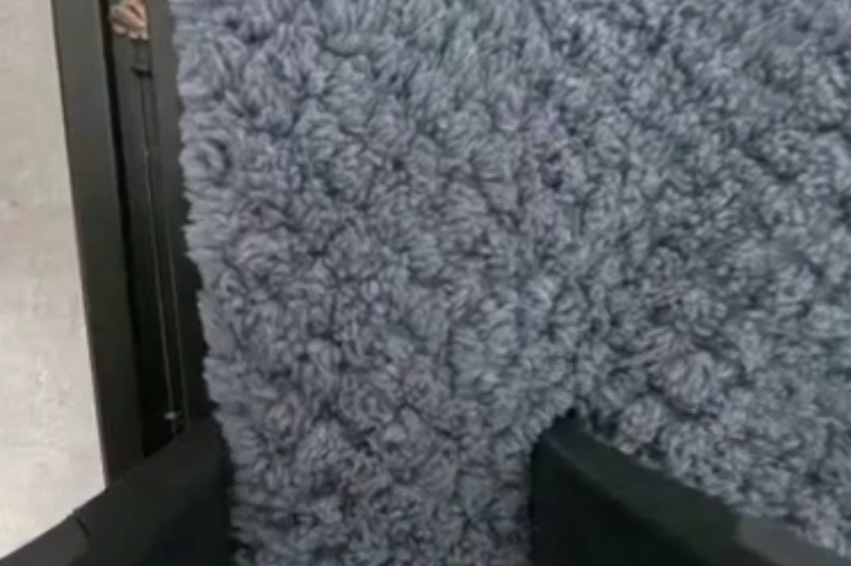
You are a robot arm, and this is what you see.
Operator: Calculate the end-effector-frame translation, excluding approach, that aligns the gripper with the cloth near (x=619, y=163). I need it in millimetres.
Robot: 28 mm right, 43 mm up
